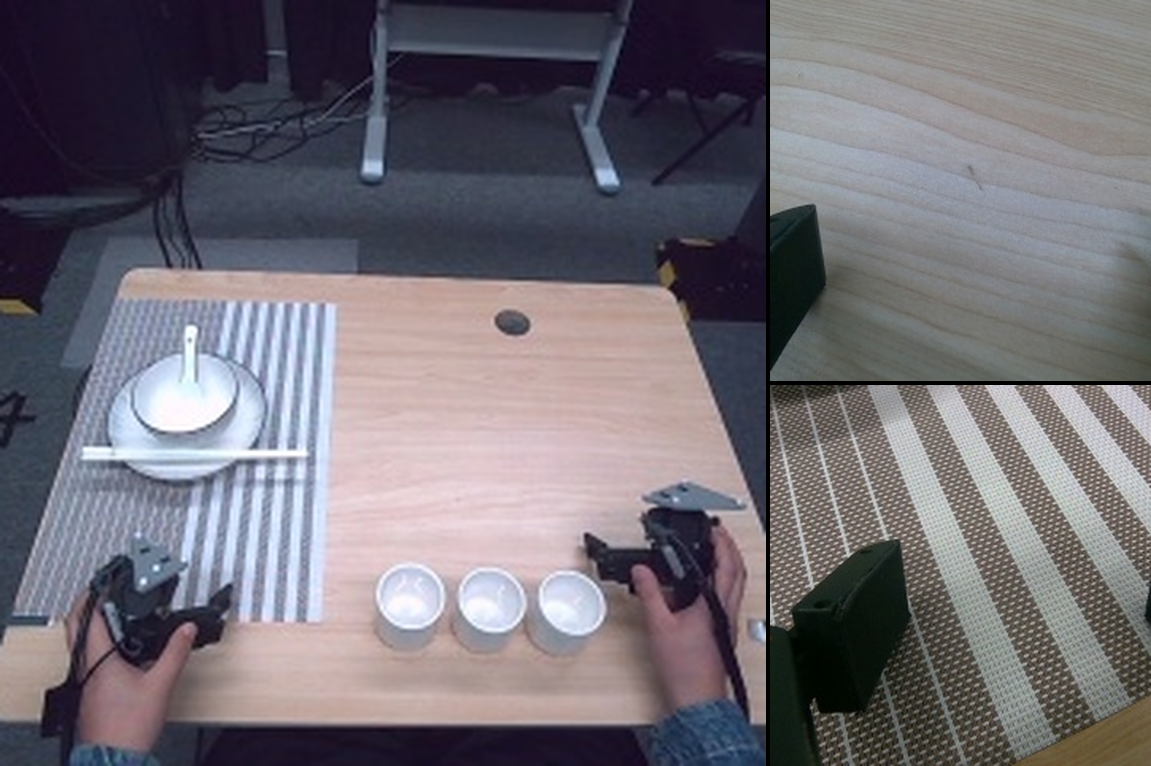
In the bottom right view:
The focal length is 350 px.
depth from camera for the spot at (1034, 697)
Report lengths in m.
Looks like 0.090 meters.
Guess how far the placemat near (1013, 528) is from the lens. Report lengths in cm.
Looks like 11.3 centimeters.
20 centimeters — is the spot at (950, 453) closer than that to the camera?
Yep.
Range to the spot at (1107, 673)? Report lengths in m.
The depth is 0.090 meters.
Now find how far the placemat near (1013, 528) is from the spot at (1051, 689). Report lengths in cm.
5.2 centimeters
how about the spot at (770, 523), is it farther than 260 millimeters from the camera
Nope.
